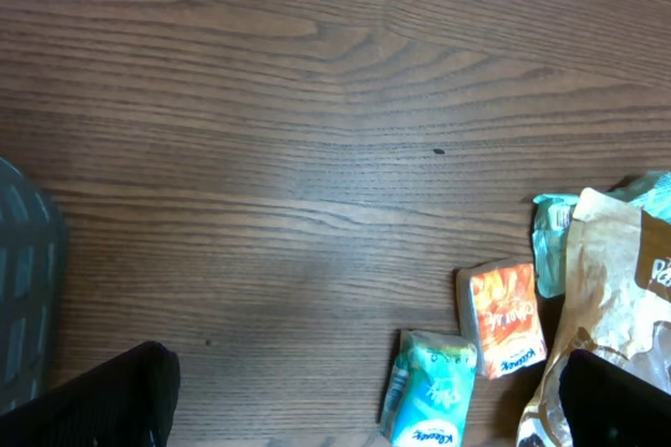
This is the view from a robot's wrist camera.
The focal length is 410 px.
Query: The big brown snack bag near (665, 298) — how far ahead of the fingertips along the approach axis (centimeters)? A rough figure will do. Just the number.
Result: 14
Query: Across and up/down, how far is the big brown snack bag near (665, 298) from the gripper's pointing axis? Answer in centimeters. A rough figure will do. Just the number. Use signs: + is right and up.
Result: [19, -8]
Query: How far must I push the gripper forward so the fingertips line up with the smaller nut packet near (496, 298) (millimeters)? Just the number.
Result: 156
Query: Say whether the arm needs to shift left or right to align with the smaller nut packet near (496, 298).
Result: right
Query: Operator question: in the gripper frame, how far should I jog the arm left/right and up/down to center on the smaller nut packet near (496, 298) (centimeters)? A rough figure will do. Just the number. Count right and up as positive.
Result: [9, -10]
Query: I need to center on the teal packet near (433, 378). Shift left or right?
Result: right
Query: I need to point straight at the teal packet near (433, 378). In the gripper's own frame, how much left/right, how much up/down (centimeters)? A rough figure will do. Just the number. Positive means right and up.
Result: [4, -13]
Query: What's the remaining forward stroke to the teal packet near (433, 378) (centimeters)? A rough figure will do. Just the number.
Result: 12
